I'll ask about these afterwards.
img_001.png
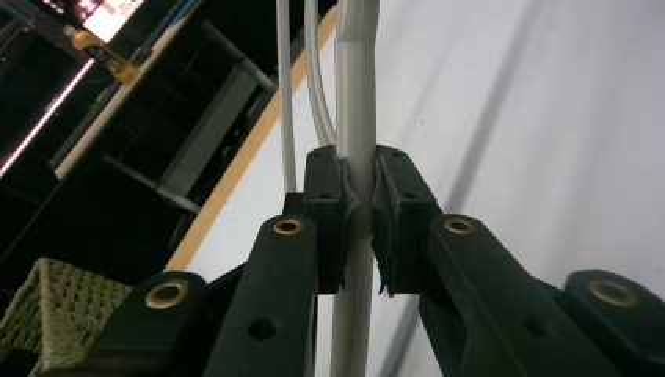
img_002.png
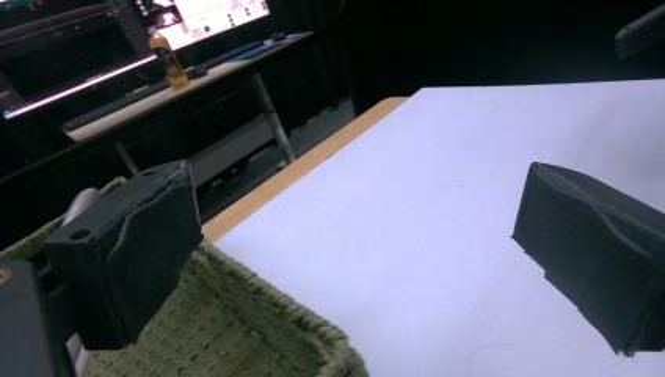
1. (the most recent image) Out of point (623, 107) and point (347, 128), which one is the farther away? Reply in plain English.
The more distant is point (347, 128).
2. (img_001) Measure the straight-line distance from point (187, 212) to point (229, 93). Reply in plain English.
Around 646 mm, point to point.
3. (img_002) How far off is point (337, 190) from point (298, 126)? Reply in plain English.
Around 2078 mm, point to point.
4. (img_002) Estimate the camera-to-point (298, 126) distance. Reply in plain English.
The depth is 2470 mm.
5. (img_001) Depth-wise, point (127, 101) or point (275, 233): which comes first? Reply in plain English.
Point (275, 233) sits closer.
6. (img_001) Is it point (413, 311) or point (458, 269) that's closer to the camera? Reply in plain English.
I'd say point (458, 269).
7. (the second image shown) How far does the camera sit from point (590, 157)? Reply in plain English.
That's 360 mm.
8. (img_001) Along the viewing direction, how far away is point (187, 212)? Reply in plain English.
That's 1596 mm.
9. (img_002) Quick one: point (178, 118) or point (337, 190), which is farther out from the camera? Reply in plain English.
Probably point (178, 118).
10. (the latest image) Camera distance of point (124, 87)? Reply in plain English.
Approximately 1461 mm.
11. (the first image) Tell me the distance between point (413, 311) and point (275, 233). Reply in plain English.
Somewhere around 153 mm.
